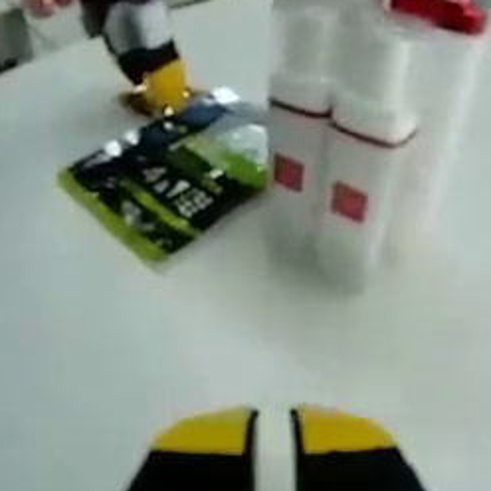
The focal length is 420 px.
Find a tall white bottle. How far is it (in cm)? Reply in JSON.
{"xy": [373, 117], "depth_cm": 13.4}
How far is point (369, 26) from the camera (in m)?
0.124
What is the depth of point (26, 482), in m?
0.119
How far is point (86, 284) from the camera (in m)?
0.195
